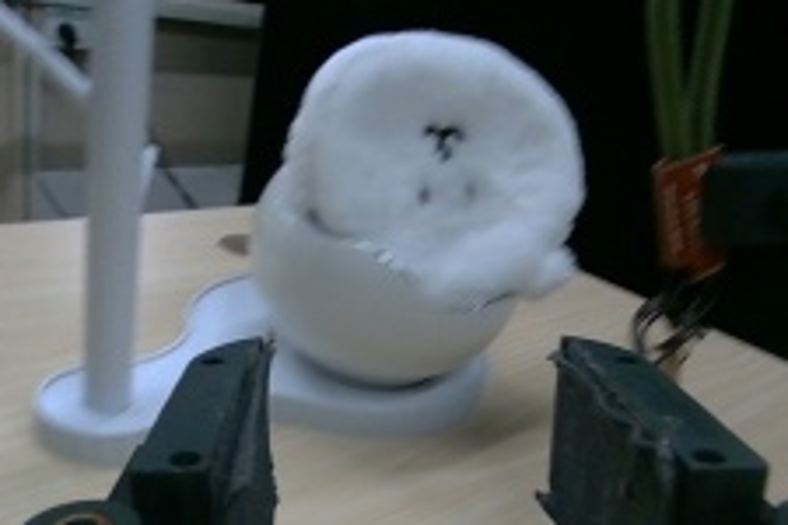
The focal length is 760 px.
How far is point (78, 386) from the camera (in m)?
0.326
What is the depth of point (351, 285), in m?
0.324
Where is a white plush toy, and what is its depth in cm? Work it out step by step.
Position in the image: (432, 169)
Endpoints: (317, 78), (566, 235)
Size in pixels = √((566 - 317)² + (235 - 78)²) = 294 px
Actual size ≈ 13.9 cm
Distance from the camera = focal length · actual size / size in pixels = 760 · 13.9 / 294 = 35.9 cm
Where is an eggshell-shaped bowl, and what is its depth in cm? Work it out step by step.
Position in the image: (355, 320)
Endpoints: (254, 246), (468, 359)
Size in pixels = √((468 - 254)² + (359 - 246)²) = 242 px
Actual size ≈ 11.3 cm
Distance from the camera = focal length · actual size / size in pixels = 760 · 11.3 / 242 = 35.5 cm
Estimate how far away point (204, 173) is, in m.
1.906
